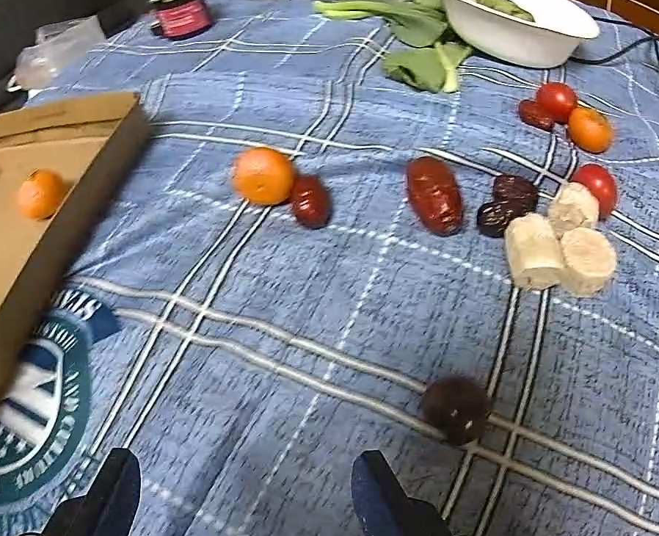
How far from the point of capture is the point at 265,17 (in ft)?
1.443

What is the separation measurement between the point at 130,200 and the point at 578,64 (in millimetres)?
395

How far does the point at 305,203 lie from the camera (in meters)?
0.230

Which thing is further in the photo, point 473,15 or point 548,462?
point 473,15

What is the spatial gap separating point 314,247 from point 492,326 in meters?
0.096

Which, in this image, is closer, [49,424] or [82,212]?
[49,424]

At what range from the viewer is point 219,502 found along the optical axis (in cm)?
15.5

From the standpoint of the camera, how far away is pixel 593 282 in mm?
189

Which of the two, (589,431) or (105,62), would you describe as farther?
(105,62)

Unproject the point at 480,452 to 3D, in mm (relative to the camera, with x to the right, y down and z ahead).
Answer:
(63, 70, 161)

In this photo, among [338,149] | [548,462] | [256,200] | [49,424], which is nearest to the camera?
[548,462]

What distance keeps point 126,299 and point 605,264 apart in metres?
0.241

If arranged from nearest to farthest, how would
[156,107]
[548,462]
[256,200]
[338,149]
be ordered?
[548,462], [256,200], [338,149], [156,107]

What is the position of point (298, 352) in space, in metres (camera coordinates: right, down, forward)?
(-0.013, 0.037, 0.194)

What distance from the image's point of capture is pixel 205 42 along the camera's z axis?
1.356 ft

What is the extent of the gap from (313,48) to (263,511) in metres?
0.366

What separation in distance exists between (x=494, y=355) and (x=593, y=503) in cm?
7.9

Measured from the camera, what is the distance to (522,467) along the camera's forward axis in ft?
0.512

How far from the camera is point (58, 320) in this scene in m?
0.218

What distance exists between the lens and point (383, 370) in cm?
18.6

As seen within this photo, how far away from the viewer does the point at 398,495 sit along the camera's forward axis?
0.292 feet

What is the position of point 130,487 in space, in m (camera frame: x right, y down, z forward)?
(-0.046, 0.052, 0.090)

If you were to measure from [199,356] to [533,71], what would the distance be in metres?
0.339
